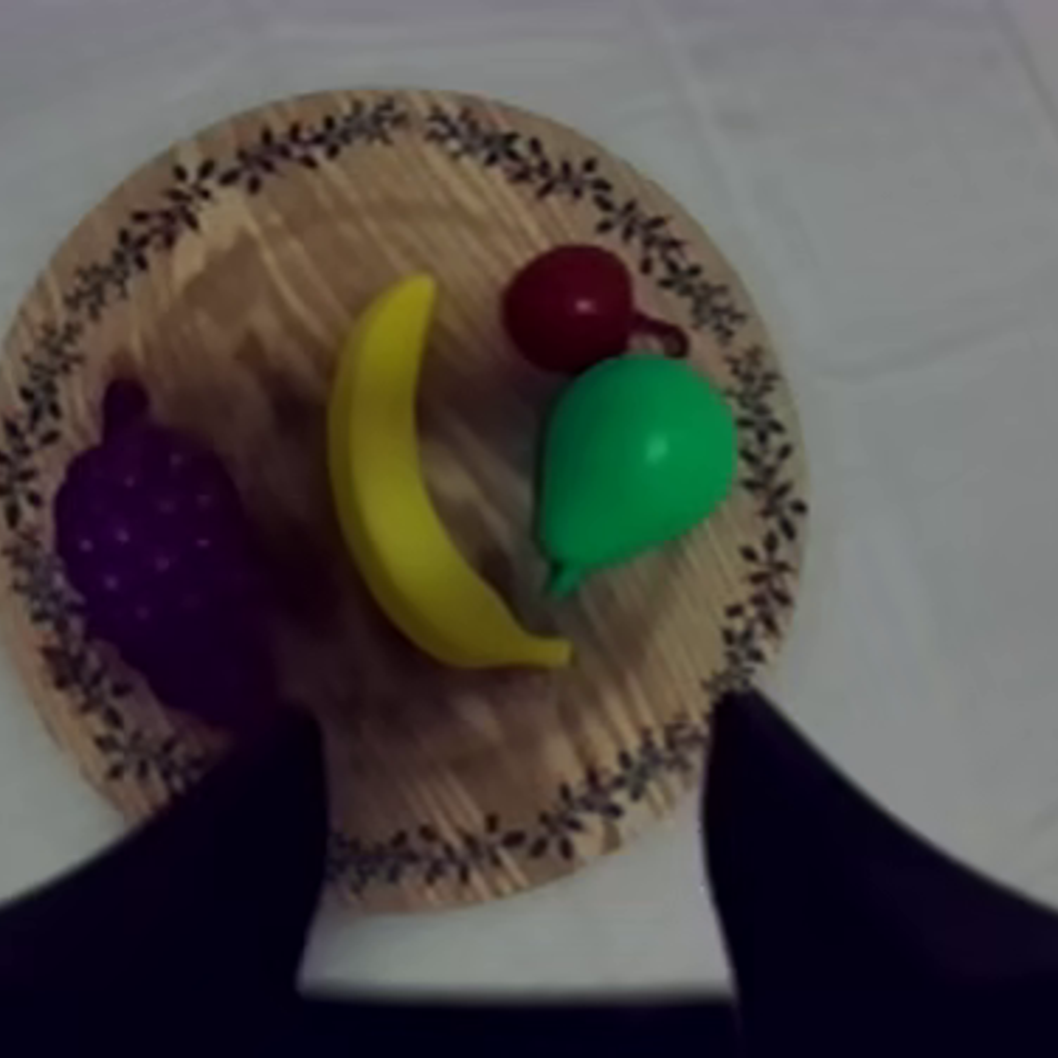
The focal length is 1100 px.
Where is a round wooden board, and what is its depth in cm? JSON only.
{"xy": [505, 769], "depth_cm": 38.1}
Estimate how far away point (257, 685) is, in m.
0.335
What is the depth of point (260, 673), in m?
0.336
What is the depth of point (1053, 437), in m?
0.463
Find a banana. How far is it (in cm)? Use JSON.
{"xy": [440, 603], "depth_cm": 35.9}
